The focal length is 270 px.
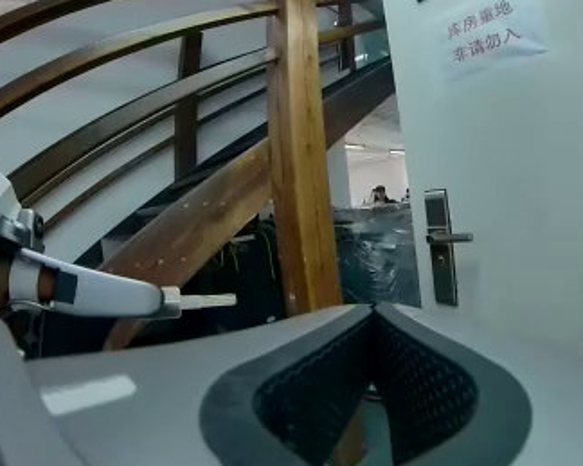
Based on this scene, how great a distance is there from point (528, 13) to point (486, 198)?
0.458 meters

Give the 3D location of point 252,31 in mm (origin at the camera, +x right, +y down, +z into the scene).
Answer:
(-463, -1790, 2130)

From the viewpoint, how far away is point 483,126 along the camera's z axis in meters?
0.488

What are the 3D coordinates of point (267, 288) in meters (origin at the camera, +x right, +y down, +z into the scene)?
(-0.125, 0.280, 1.427)

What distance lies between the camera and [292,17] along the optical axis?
0.823 meters

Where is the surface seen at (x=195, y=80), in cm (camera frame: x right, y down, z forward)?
(-29.2, -41.0, 70.4)

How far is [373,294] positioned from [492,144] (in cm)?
103.9

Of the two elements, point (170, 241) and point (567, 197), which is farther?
point (170, 241)

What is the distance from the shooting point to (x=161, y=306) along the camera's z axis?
223 mm

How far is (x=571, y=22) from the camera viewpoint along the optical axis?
241mm

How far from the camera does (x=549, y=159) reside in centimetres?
37.2

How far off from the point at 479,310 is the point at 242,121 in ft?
6.936

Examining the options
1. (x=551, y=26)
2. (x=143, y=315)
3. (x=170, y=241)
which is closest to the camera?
(x=143, y=315)

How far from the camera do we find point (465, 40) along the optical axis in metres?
0.465

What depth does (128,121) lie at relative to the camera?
622 millimetres

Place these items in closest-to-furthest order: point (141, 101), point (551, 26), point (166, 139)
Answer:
1. point (551, 26)
2. point (141, 101)
3. point (166, 139)

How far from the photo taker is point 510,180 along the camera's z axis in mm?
461

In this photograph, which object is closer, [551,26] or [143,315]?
[143,315]

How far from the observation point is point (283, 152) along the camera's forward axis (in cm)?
90.2

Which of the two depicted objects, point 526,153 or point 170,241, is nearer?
point 526,153

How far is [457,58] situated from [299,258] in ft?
2.499

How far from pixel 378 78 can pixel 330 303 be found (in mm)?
1264

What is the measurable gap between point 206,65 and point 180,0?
53.6 cm
